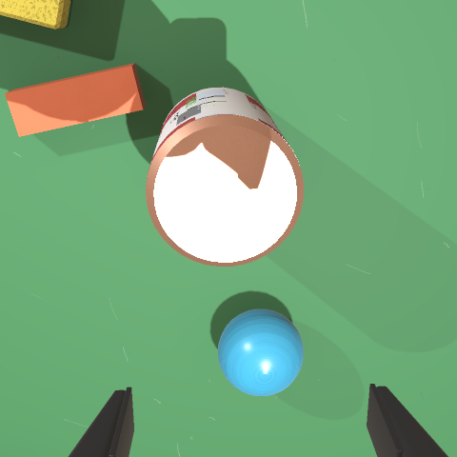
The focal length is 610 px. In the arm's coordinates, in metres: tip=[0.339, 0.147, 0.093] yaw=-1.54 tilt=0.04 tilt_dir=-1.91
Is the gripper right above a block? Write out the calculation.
Block: at (76, 100)
Spot straight below the gripper: (227, 228)
Error right in the picture ≈ -0.083 m
Error up in the picture ≈ 0.048 m
Picture right, in the arm's axes = (cos(yaw), sin(yaw)) = (cos(-1.54), sin(-1.54)) = (0.031, -1.000)
Picture up, in the arm's axes = (-sin(yaw), cos(yaw)) = (1.000, 0.031)
Move = error right × picture right + error up × picture up = -0.083 × (0.031, -1.000) + 0.048 × (1.000, 0.031) = (0.045, 0.084) m
New position = tip + move = (0.339, 0.147) + (0.045, 0.084) = (0.384, 0.231) m
Distance to move = √(0.045² + 0.084²) = 0.095 m
Lined up (within 0.02 m)? 0.095 ≥ 0.02, so no
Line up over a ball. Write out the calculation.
Ball: at (260, 352)
Spot straight below the gripper: (227, 228)
Error right in the picture ≈ 0.022 m
Error up in the picture ≈ -0.103 m
Picture right, in the arm's axes = (cos(yaw), sin(yaw)) = (cos(-1.54), sin(-1.54)) = (0.031, -1.000)
Picture up, in the arm's axes = (-sin(yaw), cos(yaw)) = (1.000, 0.031)
Move = error right × picture right + error up × picture up = 0.022 × (0.031, -1.000) + (-0.103) × (1.000, 0.031) = (-0.102, -0.025) m
New position = tip + move = (0.339, 0.147) + (-0.102, -0.025) = (0.237, 0.122) m
Distance to move = √((-0.102)² + (-0.025)²) = 0.105 m
Lined up to begin with (within 0.02 m)? 0.105 ≥ 0.02, so no
